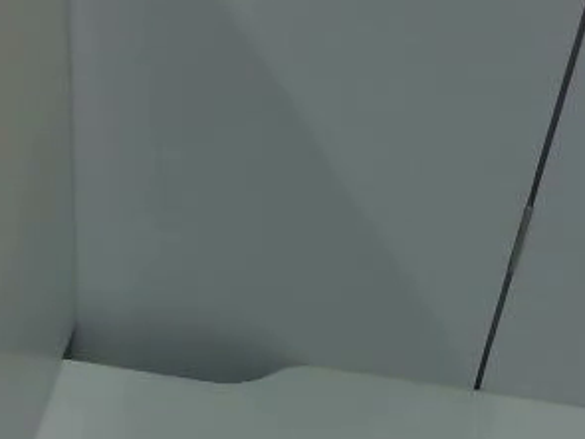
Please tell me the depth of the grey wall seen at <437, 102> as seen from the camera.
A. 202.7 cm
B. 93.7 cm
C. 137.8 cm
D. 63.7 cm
D.
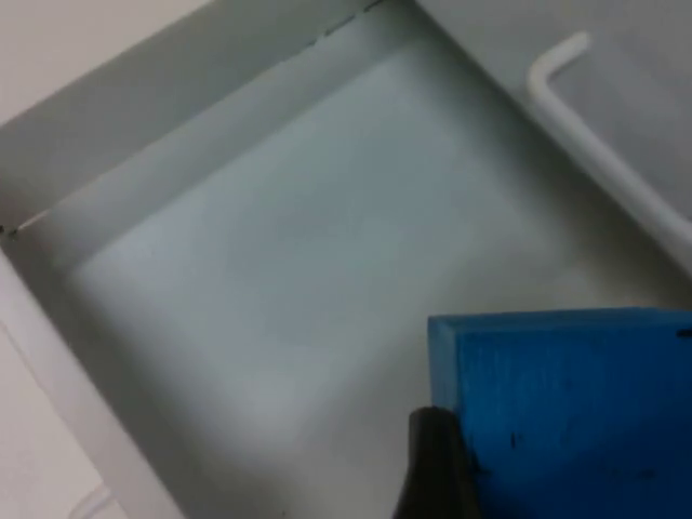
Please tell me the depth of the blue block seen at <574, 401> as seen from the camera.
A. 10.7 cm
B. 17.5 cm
A.
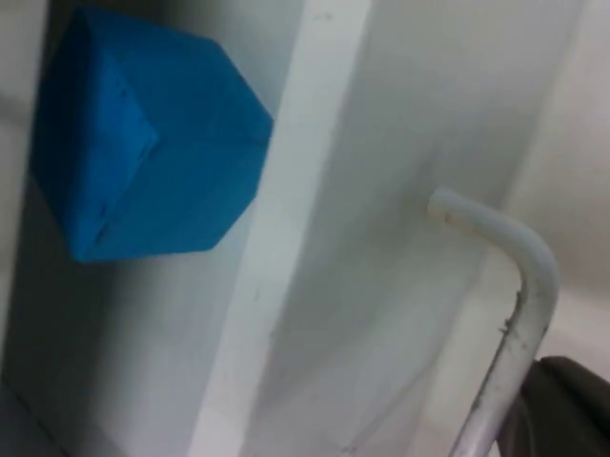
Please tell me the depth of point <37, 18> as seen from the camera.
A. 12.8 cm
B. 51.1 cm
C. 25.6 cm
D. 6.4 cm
A.
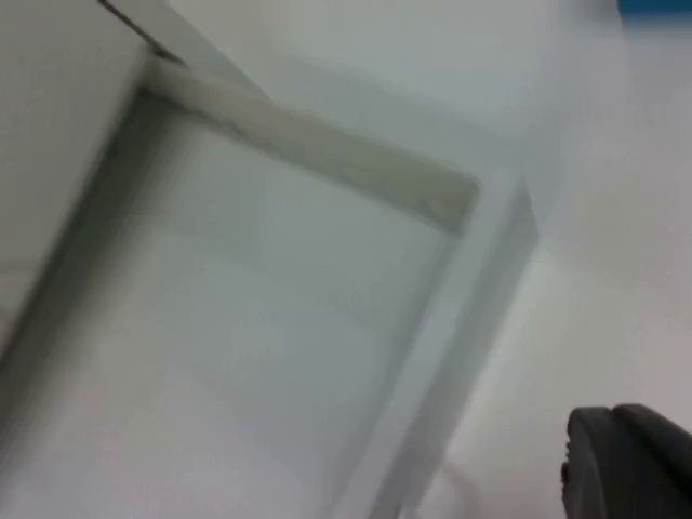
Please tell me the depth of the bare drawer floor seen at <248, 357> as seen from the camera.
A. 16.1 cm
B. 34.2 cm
B.
